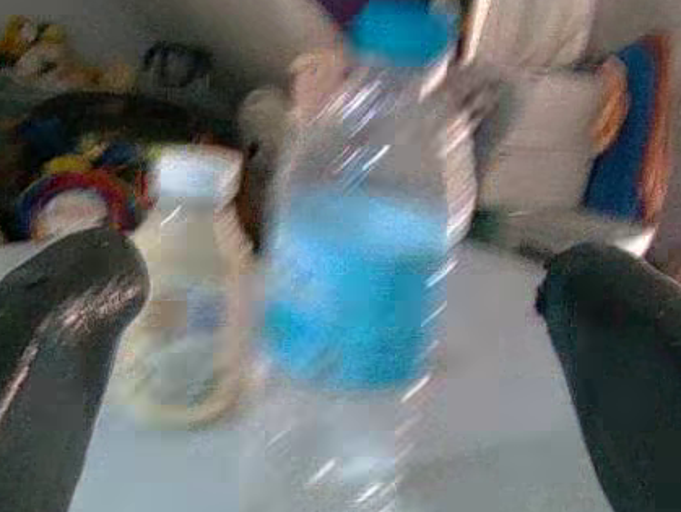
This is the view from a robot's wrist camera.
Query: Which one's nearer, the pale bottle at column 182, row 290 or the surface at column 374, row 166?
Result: surface at column 374, row 166
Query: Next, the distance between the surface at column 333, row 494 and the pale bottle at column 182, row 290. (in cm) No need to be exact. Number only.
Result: 12
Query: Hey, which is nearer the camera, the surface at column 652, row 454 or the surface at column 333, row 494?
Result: surface at column 652, row 454
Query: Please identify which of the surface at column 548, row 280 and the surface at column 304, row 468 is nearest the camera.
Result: surface at column 548, row 280
